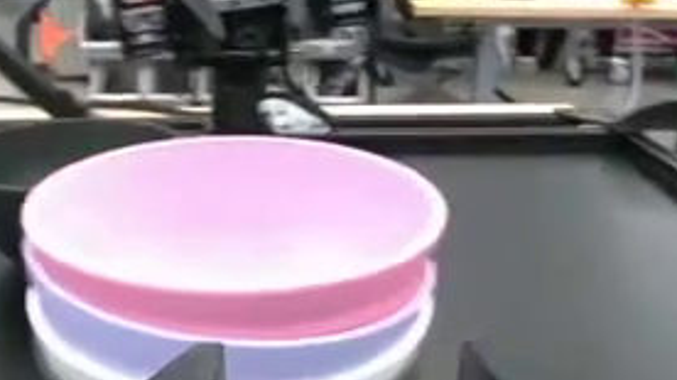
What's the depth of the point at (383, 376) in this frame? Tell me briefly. Relative to the camera, the point at (383, 376) sits at a depth of 0.259 metres.
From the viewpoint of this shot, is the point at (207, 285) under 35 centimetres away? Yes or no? Yes.
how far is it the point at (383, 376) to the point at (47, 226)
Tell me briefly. The distance from the point at (383, 376) to the point at (47, 226) is 0.128 metres.
